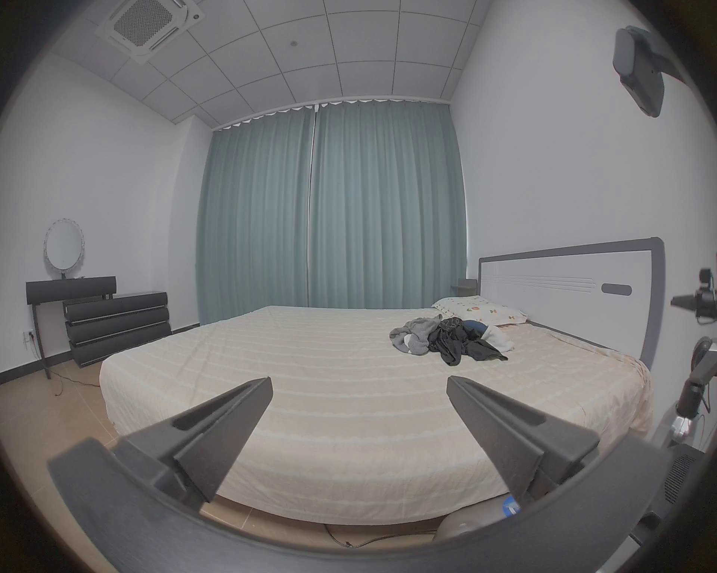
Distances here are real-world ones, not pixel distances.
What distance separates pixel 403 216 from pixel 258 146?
2.035 metres

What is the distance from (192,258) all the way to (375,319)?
8.199 ft

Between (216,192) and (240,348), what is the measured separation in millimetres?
2436

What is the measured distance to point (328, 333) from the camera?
0.964 meters

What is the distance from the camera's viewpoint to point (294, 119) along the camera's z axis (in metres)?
1.915

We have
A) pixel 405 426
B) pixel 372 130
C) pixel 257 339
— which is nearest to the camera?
pixel 405 426

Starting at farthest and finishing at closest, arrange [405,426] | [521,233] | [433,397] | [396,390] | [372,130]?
[372,130] > [521,233] > [396,390] > [433,397] > [405,426]

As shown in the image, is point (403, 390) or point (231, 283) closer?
point (403, 390)

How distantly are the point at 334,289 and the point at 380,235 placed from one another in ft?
2.423

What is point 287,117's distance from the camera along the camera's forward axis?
6.296 ft

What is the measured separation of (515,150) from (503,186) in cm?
29.5

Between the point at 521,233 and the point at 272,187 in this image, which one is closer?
the point at 521,233

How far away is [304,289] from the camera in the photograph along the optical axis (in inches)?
80.27

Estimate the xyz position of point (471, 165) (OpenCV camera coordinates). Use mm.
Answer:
(1161, -1237, 1599)

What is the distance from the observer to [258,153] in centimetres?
197.7

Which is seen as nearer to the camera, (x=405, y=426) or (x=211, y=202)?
(x=405, y=426)

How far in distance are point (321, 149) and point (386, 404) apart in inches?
96.01

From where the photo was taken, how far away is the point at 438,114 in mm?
1778

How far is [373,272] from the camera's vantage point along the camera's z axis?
1.977 m

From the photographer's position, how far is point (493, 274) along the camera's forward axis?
136.2 cm

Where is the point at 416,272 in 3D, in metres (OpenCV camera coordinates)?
(0.611, -0.141, 1.949)

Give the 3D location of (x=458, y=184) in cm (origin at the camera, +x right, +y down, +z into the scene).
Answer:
(111.7, -112.1, 184.3)

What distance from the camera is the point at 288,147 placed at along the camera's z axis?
1.944 metres
